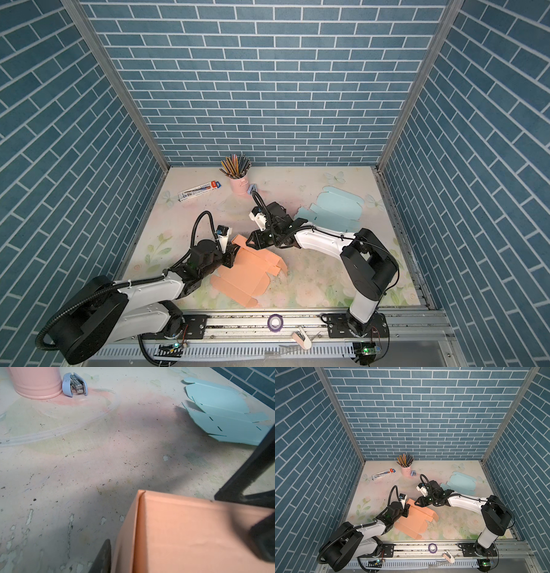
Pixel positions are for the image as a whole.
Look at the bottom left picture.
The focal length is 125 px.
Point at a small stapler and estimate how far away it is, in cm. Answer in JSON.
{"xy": [74, 385], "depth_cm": 26.9}
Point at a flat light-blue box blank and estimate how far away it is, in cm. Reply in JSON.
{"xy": [223, 417], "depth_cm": 34.8}
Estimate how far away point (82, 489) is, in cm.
17.2
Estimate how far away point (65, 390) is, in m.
0.26
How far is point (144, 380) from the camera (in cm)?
38.7
